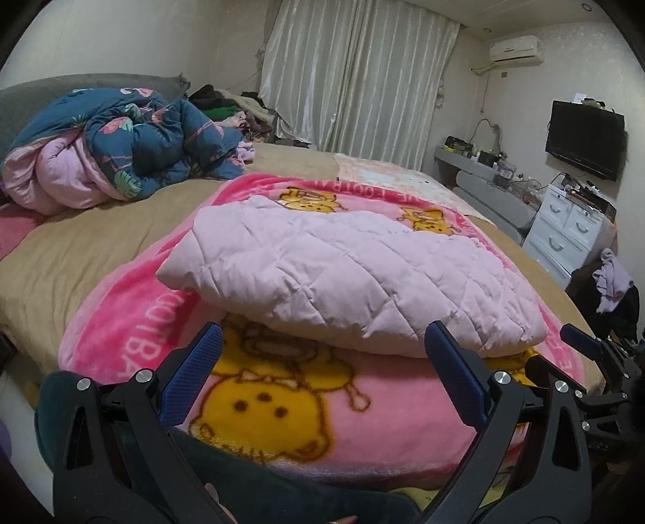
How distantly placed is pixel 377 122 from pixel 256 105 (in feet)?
4.637

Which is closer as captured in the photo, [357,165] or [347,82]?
[357,165]

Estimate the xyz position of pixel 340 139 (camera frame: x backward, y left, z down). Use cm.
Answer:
(-267.5, -21.2, -137.5)

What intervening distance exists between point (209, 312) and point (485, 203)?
2.239 meters

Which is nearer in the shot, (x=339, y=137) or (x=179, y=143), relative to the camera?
(x=179, y=143)

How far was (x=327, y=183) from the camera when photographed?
2.800ft

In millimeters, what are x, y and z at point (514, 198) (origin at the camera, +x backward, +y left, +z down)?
(-1476, -1508, -454)

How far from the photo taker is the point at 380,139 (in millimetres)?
2713

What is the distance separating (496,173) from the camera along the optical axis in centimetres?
196.5

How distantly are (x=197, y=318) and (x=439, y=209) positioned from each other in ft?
2.816

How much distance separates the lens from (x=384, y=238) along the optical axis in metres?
0.357

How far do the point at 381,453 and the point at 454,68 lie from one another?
3616 millimetres

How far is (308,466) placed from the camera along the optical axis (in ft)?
0.608

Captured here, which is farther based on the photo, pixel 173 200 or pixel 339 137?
pixel 339 137

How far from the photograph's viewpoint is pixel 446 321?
0.265 metres

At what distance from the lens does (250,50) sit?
2142 mm

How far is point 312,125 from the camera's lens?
2.648 meters
